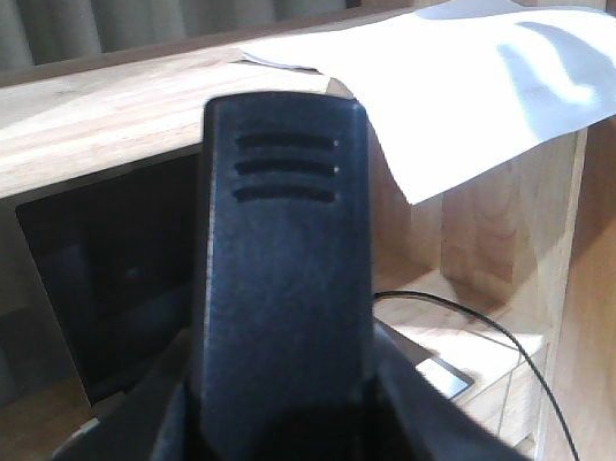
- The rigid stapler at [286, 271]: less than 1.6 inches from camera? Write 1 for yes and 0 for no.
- 0
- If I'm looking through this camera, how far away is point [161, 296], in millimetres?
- approximately 585 millimetres
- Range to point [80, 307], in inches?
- approximately 21.4 inches
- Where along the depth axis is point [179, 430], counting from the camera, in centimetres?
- approximately 9.1 centimetres
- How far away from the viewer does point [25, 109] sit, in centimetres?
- approximately 32.9 centimetres
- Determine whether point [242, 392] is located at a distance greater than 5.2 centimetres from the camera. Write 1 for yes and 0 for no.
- 1
